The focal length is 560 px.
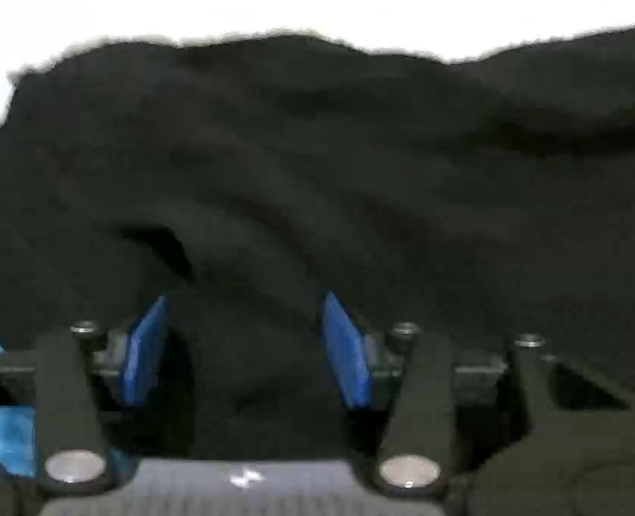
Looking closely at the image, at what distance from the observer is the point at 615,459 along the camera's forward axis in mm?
59

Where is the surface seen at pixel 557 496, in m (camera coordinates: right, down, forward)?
(0.027, 0.027, 0.055)

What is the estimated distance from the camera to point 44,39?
0.41 meters

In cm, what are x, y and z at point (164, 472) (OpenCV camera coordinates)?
(-1.6, 2.5, 6.0)

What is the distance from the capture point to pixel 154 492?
2.21 inches

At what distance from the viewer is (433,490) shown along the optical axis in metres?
0.06

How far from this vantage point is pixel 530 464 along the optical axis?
0.06m

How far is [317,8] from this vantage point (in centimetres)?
32.6

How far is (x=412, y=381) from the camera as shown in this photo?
82 mm

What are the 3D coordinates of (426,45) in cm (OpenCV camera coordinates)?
(6.1, -11.1, 28.4)

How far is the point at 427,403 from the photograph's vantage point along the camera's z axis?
7.6 centimetres

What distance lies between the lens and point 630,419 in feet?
0.22
